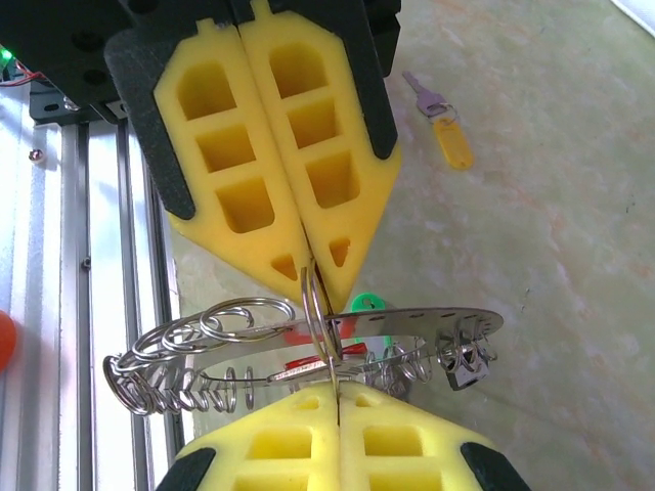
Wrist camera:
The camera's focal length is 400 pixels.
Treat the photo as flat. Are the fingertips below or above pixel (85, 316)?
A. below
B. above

A. below

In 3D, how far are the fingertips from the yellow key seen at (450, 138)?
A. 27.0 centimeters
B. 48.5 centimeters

A. 27.0 centimeters

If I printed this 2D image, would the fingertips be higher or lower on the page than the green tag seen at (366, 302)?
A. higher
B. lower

B. lower

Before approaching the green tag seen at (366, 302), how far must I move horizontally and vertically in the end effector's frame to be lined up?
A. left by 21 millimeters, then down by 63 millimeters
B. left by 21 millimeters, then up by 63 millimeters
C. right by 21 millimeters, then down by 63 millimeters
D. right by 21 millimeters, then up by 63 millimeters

C. right by 21 millimeters, then down by 63 millimeters

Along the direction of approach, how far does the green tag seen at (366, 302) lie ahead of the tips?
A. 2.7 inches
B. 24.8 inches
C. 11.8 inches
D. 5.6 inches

D. 5.6 inches

